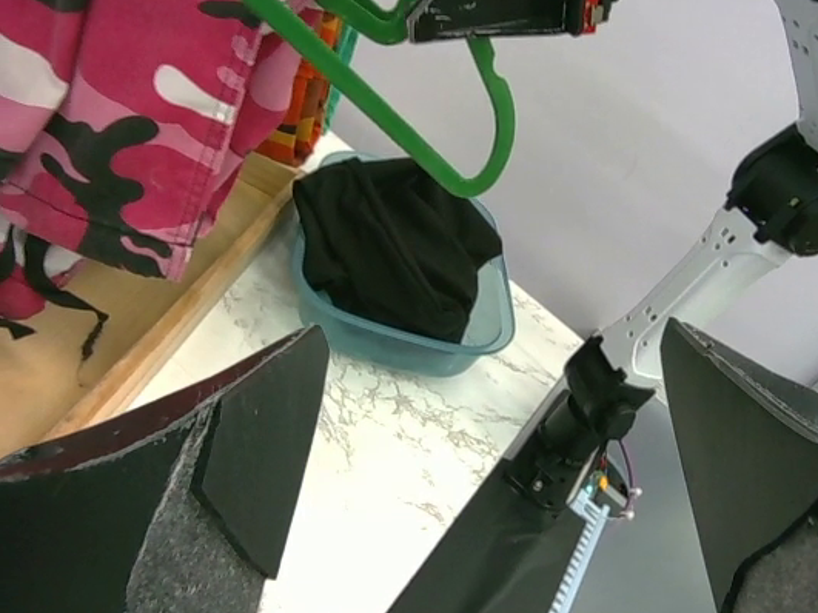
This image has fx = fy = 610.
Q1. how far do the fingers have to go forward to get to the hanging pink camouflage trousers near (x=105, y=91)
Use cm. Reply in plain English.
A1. Approximately 20.5 centimetres.

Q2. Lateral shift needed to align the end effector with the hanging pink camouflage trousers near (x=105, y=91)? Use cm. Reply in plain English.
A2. That's 21.7 centimetres left.

